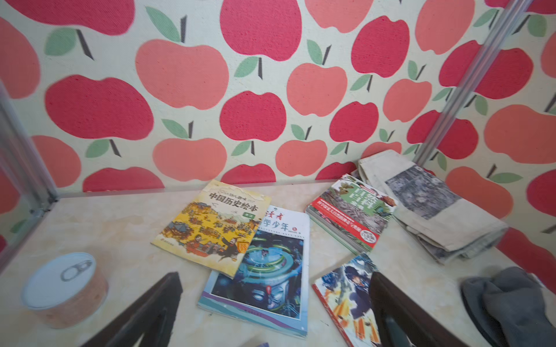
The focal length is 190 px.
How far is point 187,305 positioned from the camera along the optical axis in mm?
323

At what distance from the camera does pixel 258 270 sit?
0.385 metres

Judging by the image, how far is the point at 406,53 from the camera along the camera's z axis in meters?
0.558

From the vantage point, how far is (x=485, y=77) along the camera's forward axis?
0.622 m

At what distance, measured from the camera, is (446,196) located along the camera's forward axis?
561 mm

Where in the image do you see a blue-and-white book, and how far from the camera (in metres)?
(264, 271), 0.385 metres

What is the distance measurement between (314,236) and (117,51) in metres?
0.562

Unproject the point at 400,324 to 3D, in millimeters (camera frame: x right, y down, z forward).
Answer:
(47, 54, 73)

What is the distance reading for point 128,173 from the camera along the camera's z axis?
0.505 meters

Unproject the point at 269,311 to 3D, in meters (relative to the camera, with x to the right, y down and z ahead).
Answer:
(-0.008, 0.226, 0.331)

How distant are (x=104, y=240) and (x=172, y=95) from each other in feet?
1.033

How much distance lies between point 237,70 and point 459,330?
26.25 inches

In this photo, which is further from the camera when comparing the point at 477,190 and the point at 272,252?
the point at 477,190

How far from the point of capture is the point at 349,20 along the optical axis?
0.466 meters

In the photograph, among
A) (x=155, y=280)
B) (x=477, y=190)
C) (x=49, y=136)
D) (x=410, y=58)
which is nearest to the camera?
(x=155, y=280)

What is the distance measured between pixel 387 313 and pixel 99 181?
0.643 metres

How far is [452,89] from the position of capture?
0.674m

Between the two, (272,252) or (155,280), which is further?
(272,252)
